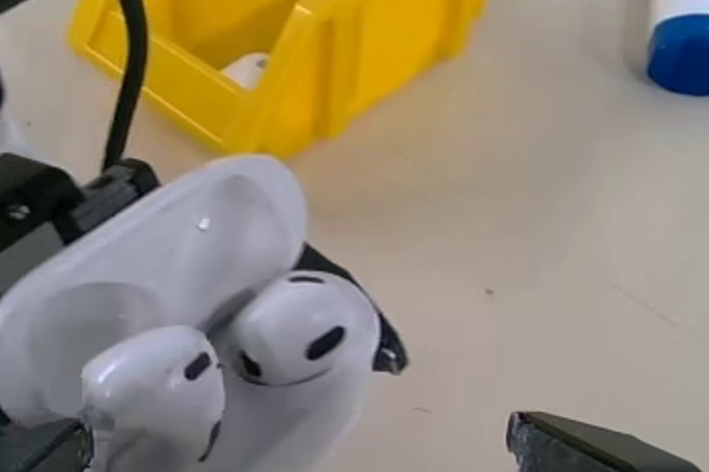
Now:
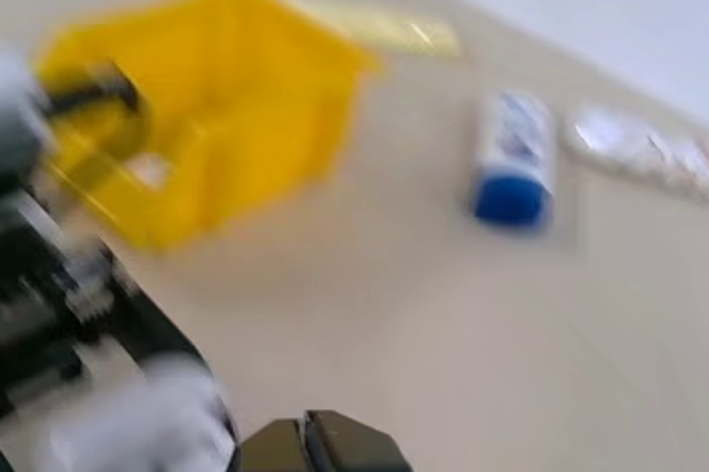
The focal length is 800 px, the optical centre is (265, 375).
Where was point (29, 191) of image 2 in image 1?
moved
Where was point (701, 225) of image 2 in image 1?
out of view
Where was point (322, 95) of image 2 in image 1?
out of view
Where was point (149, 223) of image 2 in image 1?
[252, 136]
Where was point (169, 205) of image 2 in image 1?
[274, 111]
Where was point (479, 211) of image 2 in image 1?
[659, 74]
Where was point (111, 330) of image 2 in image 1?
moved
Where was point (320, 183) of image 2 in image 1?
[455, 62]
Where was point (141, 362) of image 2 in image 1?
moved
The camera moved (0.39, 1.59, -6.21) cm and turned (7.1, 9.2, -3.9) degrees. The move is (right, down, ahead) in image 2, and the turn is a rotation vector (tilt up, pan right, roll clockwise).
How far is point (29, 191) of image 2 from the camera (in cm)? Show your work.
In image 1: it moved, so can't triangulate
Depth ≈ 23.3 cm
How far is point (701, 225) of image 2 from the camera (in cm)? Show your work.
In image 1: out of view, so can't triangulate
Depth ≈ 53.2 cm
